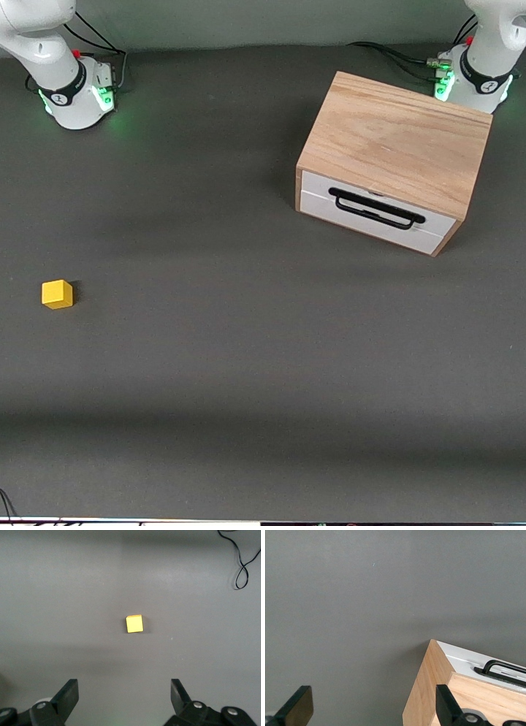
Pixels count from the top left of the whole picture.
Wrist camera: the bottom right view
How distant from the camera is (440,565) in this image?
0.548 meters

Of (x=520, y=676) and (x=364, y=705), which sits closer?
(x=520, y=676)

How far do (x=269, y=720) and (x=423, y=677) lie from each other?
0.479 m

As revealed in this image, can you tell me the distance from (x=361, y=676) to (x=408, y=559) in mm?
356

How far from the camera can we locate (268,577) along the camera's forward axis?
543 millimetres

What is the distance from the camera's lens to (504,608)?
0.583 m

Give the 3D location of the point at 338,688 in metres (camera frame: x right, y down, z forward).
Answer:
(-0.171, 0.181, 0.637)

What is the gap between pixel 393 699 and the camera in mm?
650

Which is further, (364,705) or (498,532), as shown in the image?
(364,705)

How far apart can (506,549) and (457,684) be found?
1.240ft

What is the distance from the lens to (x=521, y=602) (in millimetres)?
579

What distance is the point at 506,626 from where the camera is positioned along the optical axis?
0.596 m

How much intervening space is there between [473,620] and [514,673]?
7.02 inches

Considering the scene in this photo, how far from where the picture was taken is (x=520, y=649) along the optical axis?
2.020ft

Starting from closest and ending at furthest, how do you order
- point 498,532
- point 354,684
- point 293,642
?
1. point 498,532
2. point 293,642
3. point 354,684

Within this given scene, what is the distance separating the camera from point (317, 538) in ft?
1.708

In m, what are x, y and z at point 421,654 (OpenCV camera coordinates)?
(0.073, 0.075, 0.613)

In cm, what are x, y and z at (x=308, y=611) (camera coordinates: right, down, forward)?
(-24.0, -4.4, 57.1)

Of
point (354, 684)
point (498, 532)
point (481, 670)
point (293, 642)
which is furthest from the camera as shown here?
point (354, 684)

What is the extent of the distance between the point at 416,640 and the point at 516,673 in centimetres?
25.1

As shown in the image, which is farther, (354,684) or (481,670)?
(354,684)

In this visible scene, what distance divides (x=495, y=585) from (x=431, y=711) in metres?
0.364

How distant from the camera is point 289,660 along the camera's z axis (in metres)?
0.609
